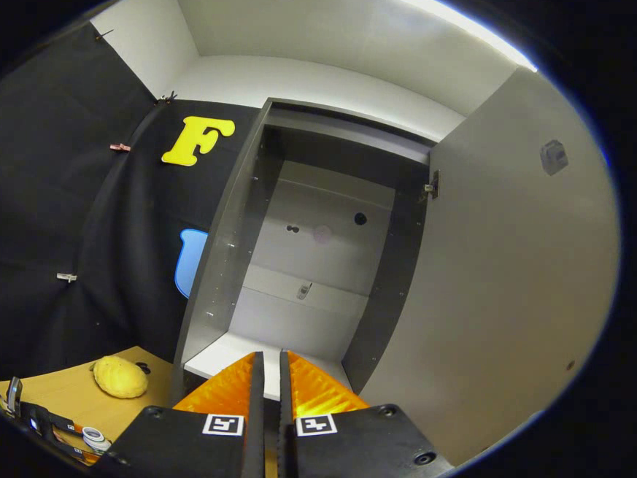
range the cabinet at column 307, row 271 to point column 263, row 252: 5.5 inches.
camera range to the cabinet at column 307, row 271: 25.6 inches.
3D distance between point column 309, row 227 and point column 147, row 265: 28.7 inches.
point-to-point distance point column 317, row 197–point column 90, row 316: 48.6 inches.
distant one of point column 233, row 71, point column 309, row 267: Point column 233, row 71.
